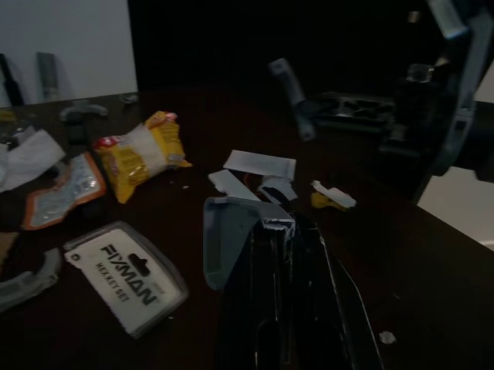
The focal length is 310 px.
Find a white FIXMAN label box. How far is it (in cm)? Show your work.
Pixel: (127, 277)
Endpoints: (99, 295), (155, 248)
Size in pixels = sqrt((155 - 99)^2 + (295 - 248)^2) = 73 px
Real size ≈ 5.7 cm
Distance from the camera = focal length * real size / size in pixels = 310 * 5.7 / 73 = 24.2 cm
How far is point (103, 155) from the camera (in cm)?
34.6
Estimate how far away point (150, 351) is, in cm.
20.3
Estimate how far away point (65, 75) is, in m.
0.62
